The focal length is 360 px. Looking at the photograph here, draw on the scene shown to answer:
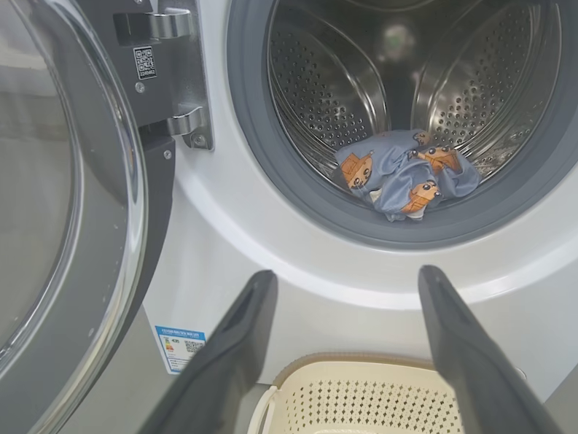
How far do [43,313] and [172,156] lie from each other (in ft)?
0.443

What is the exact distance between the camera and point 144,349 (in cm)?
58.9

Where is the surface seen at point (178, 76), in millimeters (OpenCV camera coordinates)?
(-84, -109, 287)

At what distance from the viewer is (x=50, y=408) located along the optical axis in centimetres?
18.3

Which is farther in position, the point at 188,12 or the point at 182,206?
the point at 182,206

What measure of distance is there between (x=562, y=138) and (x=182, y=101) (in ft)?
1.069

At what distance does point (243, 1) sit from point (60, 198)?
182 mm

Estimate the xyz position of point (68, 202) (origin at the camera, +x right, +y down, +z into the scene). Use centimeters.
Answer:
(-12.6, -0.8, 22.6)

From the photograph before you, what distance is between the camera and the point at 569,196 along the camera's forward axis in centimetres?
29.1

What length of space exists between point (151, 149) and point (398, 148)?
0.810 feet

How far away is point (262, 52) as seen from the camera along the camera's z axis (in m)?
0.286

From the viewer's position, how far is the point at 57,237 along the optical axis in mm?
231

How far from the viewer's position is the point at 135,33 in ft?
0.797

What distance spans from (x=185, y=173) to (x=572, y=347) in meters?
0.489

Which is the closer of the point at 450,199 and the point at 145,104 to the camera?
the point at 145,104

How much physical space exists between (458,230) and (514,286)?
9.4 cm

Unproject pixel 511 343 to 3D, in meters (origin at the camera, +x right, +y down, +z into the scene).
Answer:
(0.270, 0.157, 0.385)

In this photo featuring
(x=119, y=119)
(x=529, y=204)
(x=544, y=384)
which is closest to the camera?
(x=119, y=119)

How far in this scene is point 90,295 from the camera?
218 millimetres

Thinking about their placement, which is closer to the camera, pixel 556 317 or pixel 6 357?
pixel 6 357

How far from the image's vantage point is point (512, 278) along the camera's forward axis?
1.129 feet

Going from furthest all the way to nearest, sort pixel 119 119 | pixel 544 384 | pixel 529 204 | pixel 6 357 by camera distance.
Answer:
pixel 544 384 > pixel 529 204 > pixel 6 357 > pixel 119 119

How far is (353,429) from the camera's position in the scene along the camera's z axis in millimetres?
473
